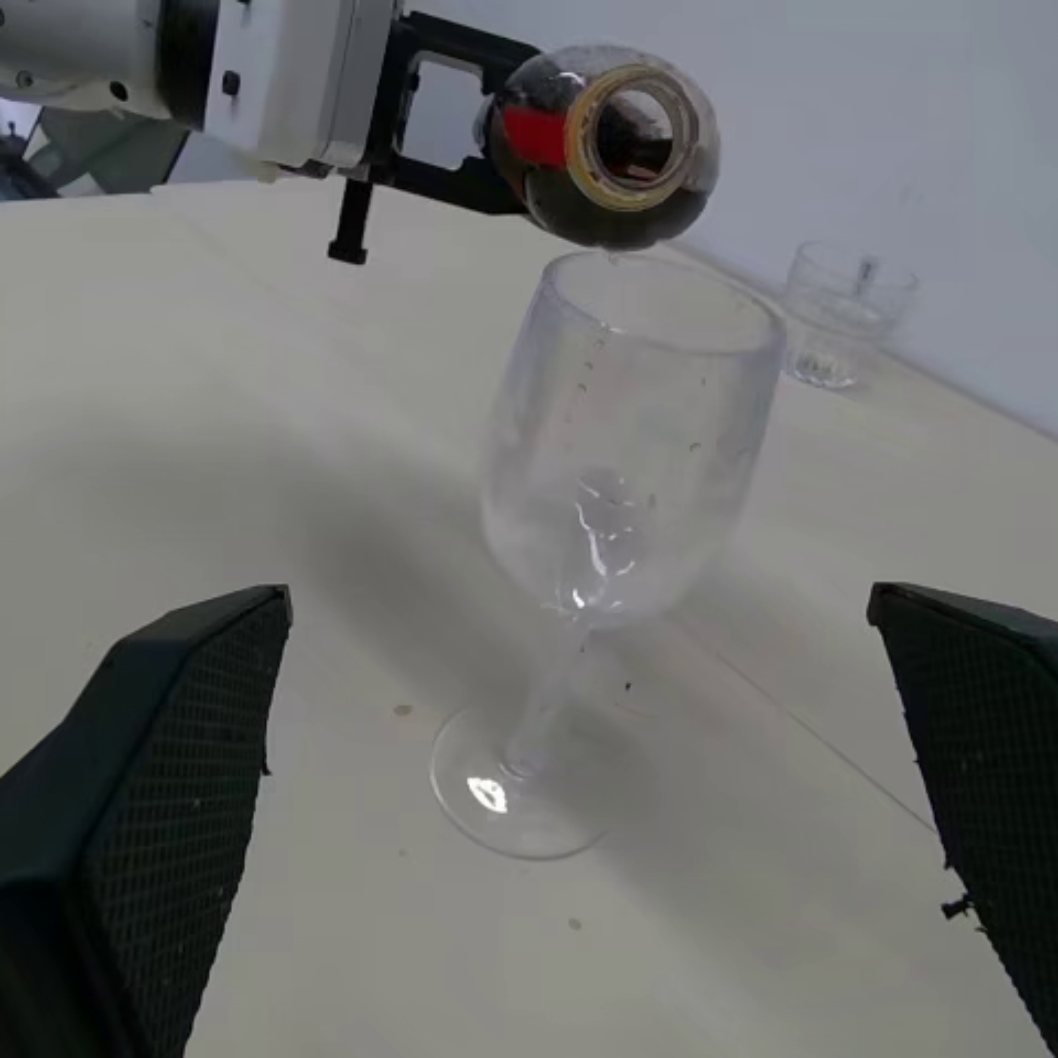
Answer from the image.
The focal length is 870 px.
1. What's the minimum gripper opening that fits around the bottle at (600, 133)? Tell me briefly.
About 59 mm.
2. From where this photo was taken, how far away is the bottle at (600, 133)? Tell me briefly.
Depth: 219 mm.
